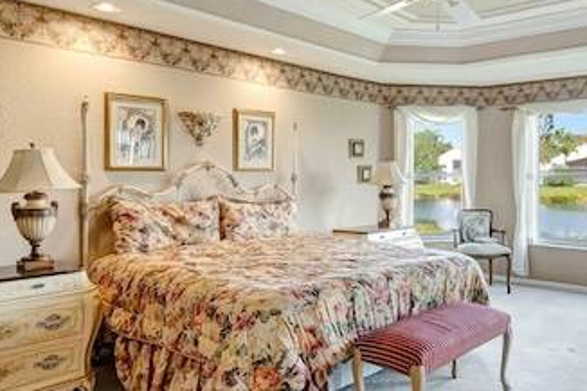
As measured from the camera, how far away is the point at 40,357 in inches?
132

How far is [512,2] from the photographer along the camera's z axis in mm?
4197

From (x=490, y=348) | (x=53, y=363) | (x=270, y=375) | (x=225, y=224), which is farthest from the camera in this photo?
(x=225, y=224)

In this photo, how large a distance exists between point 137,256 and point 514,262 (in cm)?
441

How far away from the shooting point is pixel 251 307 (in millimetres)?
2730

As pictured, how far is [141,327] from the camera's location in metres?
3.42

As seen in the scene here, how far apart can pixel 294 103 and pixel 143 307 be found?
9.55 feet

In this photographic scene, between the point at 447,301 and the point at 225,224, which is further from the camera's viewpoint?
the point at 225,224

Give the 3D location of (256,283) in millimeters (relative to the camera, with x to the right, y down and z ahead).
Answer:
(-181, 487, 3017)

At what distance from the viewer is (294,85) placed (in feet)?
18.5

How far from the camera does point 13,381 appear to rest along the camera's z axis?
326 centimetres

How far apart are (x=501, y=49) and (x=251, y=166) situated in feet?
9.27

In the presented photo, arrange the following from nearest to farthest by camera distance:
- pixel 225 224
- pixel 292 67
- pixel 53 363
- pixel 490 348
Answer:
pixel 53 363 → pixel 490 348 → pixel 225 224 → pixel 292 67

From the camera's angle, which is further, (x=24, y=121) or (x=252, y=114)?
(x=252, y=114)

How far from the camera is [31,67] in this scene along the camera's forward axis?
4030 mm

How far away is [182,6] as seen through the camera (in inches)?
155

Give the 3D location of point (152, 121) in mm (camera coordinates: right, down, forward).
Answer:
(-1130, -626, 4622)

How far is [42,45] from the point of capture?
407 cm

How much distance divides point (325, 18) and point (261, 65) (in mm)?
956

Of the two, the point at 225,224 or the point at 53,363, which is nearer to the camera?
the point at 53,363

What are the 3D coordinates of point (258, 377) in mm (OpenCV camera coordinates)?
(-146, 873, 2625)

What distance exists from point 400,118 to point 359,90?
2.22 feet

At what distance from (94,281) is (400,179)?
340 cm
